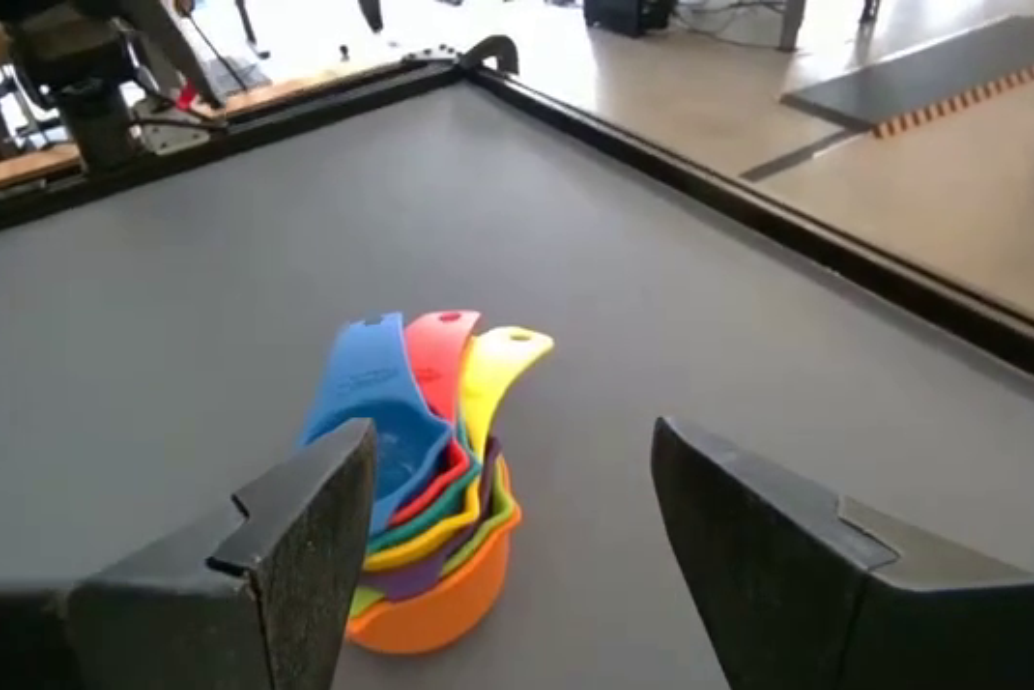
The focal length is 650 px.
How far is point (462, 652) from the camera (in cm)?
22.3
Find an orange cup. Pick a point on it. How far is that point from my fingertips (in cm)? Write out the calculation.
Where the fingertips would meet: at (535, 461), depth ≈ 10.9 cm
Orange cup: at (410, 627), depth ≈ 20.0 cm
Ahead = object depth - fingertip depth = 20.0 - 10.9 = 9.1 cm
Right of the fingertips ≈ -3.0 cm
Down from the fingertips ≈ 6.7 cm
Distance = √(ahead² + right² + down²) = √(9.1² + (-3.0)² + 6.7²) = 11.7 cm
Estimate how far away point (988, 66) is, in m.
2.196
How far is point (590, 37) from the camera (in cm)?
300.1
